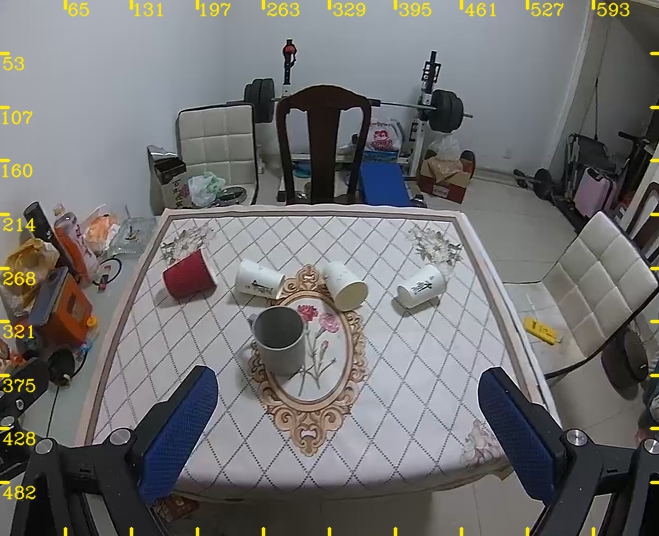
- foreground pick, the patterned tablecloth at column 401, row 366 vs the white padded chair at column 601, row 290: patterned tablecloth
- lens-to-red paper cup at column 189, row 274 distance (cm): 61.0
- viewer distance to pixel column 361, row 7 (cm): 169.3
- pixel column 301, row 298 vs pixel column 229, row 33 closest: pixel column 301, row 298
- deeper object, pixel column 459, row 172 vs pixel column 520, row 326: pixel column 459, row 172
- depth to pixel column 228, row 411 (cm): 47.9
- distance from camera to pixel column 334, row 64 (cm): 201.2
